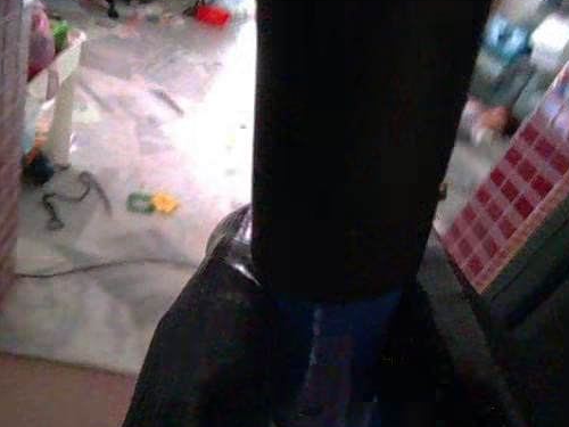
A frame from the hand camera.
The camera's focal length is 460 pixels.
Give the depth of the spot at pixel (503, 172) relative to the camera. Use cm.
90.0 cm

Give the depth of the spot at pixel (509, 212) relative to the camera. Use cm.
86.0 cm

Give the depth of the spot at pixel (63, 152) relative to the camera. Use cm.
126.5 cm

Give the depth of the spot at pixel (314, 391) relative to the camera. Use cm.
7.3 cm

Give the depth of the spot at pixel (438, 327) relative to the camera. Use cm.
6.3 cm

